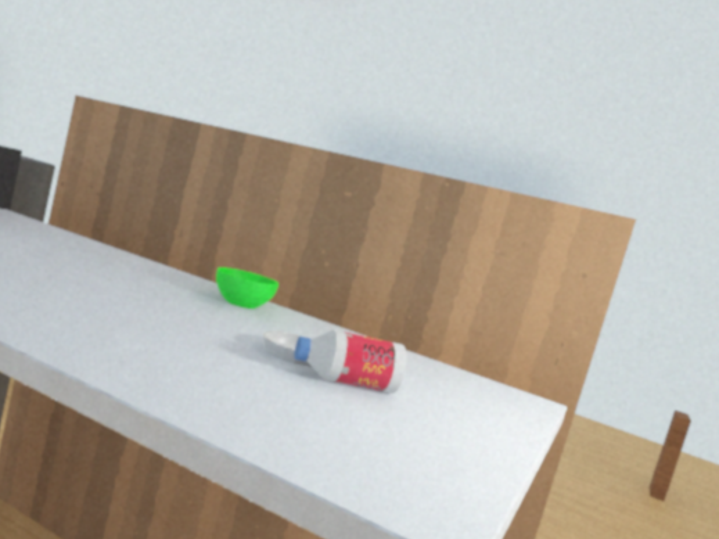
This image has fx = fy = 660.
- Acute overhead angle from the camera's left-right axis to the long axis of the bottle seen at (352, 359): 14 degrees
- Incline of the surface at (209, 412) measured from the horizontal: 0 degrees
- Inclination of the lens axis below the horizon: 5 degrees
